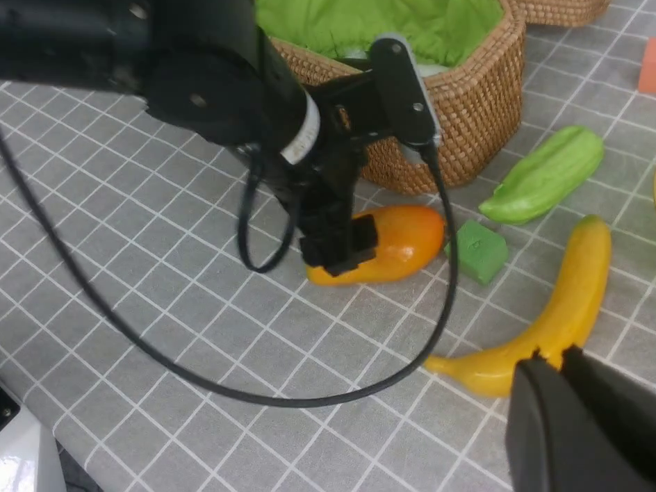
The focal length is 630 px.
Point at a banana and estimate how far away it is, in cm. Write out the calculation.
Location: (568, 304)
Edges: (465, 388), (611, 257)
Size in the image = sqrt((611 - 465)^2 + (388 - 257)^2) = 196 px
True size ≈ 15.2 cm
Depth = focal length * true size / size in the image = 630 * 15.2 / 196 = 48.9 cm
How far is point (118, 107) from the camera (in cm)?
80.8
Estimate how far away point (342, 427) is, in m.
0.487
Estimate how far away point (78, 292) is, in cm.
63.7
